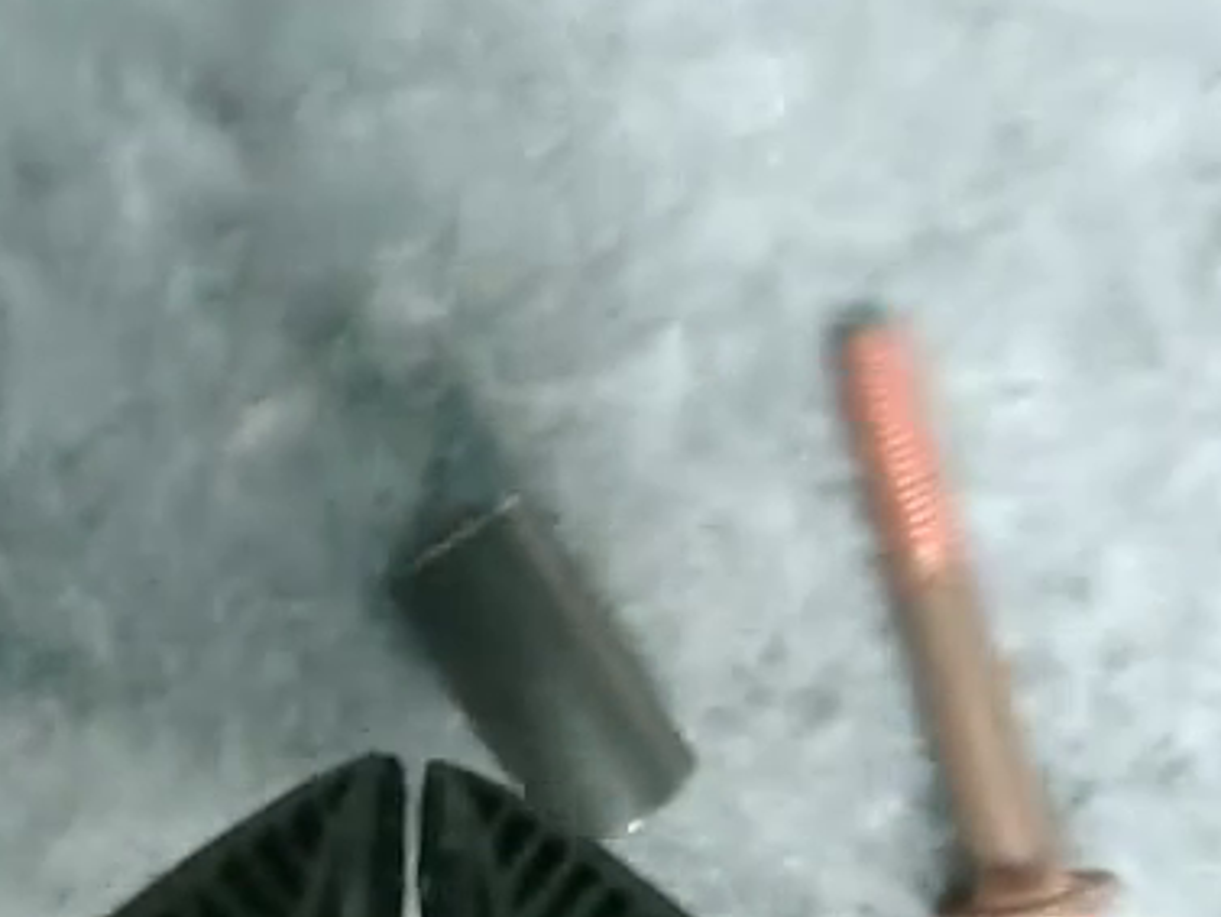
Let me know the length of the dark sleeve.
34 millimeters.
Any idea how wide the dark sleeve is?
18 millimeters.
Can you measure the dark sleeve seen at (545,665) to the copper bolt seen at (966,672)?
50 millimeters.
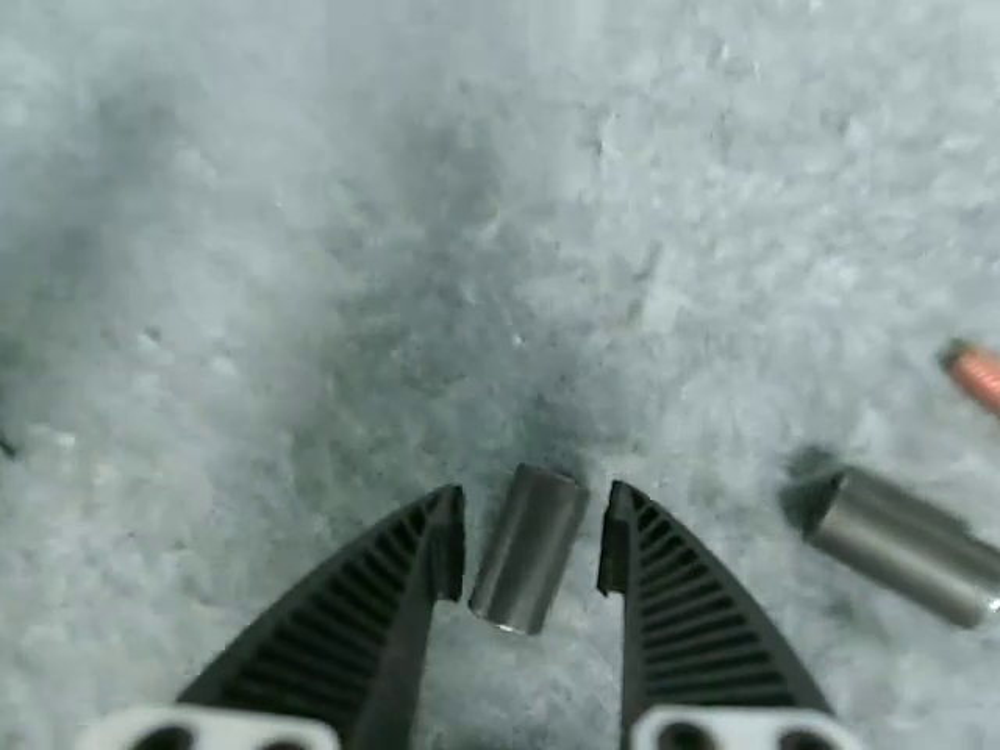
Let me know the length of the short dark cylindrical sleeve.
34 millimeters.
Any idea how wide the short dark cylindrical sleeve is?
17 millimeters.
